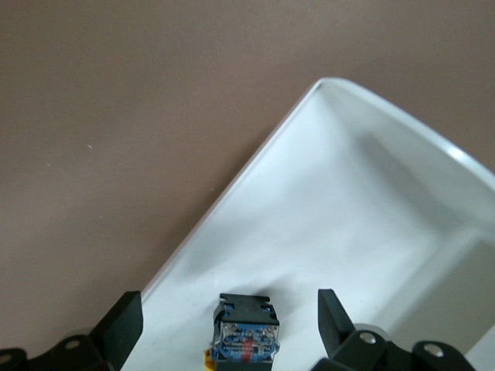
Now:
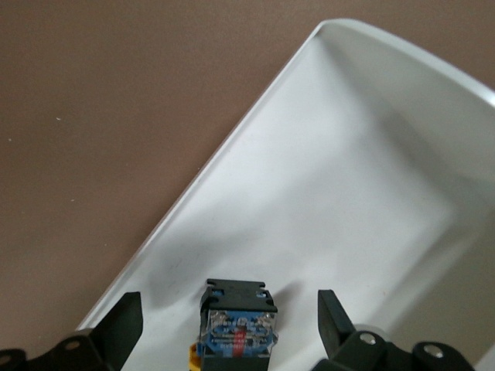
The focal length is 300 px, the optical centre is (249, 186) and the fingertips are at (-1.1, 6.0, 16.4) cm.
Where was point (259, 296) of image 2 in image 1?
[264, 310]
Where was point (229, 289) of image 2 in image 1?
[238, 303]
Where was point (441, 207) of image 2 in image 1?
[428, 233]
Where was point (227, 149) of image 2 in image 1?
[243, 179]
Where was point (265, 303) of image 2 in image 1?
[269, 317]
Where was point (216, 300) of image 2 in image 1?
[227, 313]
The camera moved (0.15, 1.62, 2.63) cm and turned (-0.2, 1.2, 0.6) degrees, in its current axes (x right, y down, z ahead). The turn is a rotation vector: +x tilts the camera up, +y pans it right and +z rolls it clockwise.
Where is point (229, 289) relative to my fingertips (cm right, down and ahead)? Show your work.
In image 1: (238, 303)
Lens distortion: small, but the shift is too small to rely on once the turn is undone
Estimated depth ≈ 15.5 cm
Right of the camera = (x − centre x) × depth ÷ focal length = (229 − 249) × 15.5 ÷ 300 = -1.0 cm
Down from the camera = (y − centre y) × depth ÷ focal length = (289 − 186) × 15.5 ÷ 300 = 5.3 cm
Offset = (right, down, depth) − fingertips = (-1.0, 5.3, 15.5) − (-1.1, 6.0, 16.4) = (0.1, -0.7, -0.9) cm
Between the fingers? yes
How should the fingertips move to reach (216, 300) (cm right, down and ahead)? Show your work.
In image 1: (227, 313)
Lens distortion: small, but the shift is too small to rely on once the turn is undone
Estimated depth ≈ 14.4 cm
Right of the camera = (x − centre x) × depth ÷ focal length = (216 − 249) × 14.4 ÷ 300 = -1.6 cm
Down from the camera = (y − centre y) × depth ÷ focal length = (300 − 186) × 14.4 ÷ 300 = 5.5 cm
Offset = (right, down, depth) − fingertips = (-1.6, 5.5, 14.4) − (-1.1, 6.0, 16.4) = (-0.5, -0.5, -2.0) cm
Between the fingers? yes
